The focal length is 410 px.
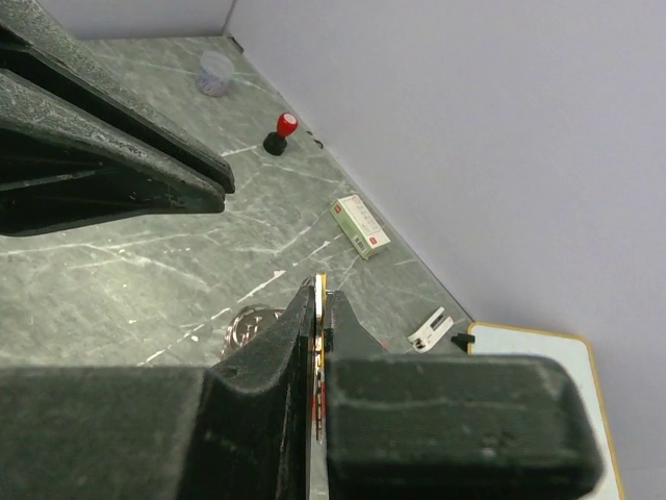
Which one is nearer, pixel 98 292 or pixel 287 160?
pixel 98 292

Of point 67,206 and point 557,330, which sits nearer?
point 67,206

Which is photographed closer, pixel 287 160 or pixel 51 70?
pixel 51 70

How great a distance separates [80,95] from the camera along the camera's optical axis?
0.119 metres

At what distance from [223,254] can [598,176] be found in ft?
1.833

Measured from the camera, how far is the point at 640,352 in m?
0.657

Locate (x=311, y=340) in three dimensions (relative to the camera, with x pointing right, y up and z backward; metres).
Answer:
(-0.007, -0.022, -0.098)

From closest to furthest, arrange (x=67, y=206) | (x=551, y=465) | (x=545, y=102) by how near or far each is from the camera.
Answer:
(x=551, y=465) → (x=67, y=206) → (x=545, y=102)

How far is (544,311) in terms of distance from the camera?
2.391 feet

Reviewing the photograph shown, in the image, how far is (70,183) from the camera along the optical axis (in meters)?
0.138

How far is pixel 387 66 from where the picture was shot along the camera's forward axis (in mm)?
715

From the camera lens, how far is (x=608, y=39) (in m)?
0.526

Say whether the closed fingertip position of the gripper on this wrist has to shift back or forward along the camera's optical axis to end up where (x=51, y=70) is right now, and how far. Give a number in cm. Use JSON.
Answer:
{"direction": "back", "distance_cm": 3.5}

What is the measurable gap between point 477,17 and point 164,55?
540mm

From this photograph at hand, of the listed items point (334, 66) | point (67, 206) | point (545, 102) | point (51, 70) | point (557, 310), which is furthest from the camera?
point (334, 66)

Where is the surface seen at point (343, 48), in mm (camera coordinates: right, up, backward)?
(6, 365, -749)

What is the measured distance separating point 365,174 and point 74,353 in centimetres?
58.5

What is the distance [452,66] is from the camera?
652 millimetres

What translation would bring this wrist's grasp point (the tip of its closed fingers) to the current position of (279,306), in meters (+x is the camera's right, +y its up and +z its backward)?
(-0.085, -0.069, -0.441)

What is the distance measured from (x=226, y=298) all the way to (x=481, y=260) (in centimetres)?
46.7

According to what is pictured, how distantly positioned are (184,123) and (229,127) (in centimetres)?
8.0

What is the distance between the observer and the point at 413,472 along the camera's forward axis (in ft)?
0.095

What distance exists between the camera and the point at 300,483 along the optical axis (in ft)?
0.271

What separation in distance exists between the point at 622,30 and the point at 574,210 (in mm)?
248

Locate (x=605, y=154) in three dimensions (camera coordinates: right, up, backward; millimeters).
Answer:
(377, 132, -578)

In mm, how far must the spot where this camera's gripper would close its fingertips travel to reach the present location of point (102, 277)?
435

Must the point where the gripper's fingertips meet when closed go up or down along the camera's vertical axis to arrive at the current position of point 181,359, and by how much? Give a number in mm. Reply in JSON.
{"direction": "down", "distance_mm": 116}
